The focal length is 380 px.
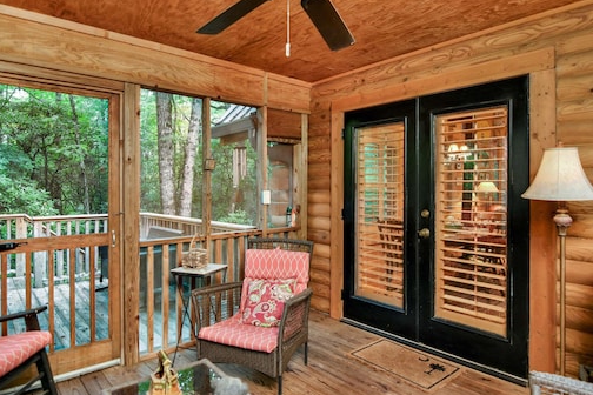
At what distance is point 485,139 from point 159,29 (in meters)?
2.64

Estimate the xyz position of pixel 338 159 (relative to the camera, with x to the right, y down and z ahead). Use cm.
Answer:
(45, -42, 409)

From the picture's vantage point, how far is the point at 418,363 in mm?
3072

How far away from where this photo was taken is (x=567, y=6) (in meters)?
2.51

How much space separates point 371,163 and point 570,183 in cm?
181

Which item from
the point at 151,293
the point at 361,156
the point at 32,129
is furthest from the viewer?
the point at 361,156

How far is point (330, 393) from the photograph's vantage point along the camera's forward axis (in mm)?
2635

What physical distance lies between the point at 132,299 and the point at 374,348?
2091 millimetres

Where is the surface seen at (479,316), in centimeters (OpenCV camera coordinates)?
(144, 94, 302)

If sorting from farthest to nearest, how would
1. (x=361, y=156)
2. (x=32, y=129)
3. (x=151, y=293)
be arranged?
(x=361, y=156), (x=151, y=293), (x=32, y=129)

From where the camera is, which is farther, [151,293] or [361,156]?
[361,156]

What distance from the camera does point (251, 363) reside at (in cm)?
259

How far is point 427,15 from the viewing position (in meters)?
2.66

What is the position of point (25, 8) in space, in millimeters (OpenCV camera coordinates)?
(-1827, -1273, 2500)

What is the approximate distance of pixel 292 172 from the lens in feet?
14.3

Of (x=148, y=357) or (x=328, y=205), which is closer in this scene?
(x=148, y=357)

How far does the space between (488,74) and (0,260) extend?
3.77 metres

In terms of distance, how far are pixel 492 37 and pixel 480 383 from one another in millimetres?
2585

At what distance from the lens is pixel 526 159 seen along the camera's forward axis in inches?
107

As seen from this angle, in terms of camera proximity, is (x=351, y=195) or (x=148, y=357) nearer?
(x=148, y=357)

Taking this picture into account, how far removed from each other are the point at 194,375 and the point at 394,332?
6.93 ft

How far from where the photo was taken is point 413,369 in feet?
9.75

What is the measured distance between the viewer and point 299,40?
3.08m
